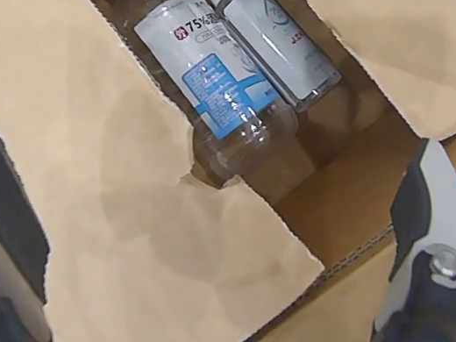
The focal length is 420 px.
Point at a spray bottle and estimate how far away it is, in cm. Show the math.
Position in the image: (274, 41)
Edges: (239, 38), (279, 4)
Span in the image = sqrt((279 - 239)^2 + (38 - 4)^2) = 52 px
True span: about 3.6 cm
Distance = focal length * true span / span in the image = 420 * 3.6 / 52 = 29.1 cm
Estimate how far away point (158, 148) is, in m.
0.166
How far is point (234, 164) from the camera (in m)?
0.270
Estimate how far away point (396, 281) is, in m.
0.086
